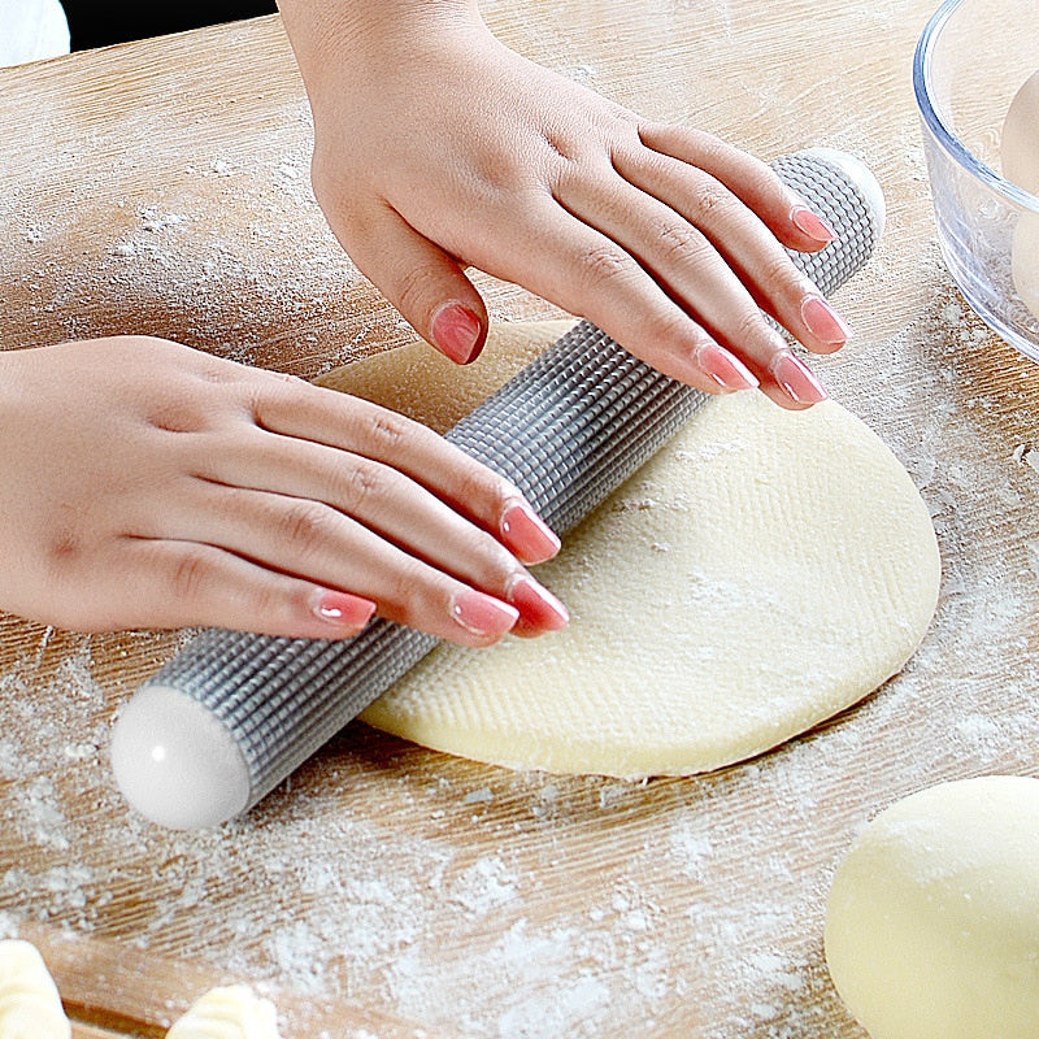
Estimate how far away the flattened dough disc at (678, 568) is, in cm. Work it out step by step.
Opposite edges: (320, 383), (924, 637)
Physical span ~ 15.2 cm
Span in the image = sqrt((924 - 320)**2 + (637 - 383)**2) = 655 px
Focal length ~ 3070 px
Depth = focal length * physical span / span in the image = 3070 * 15.2 / 655 = 71.2 cm
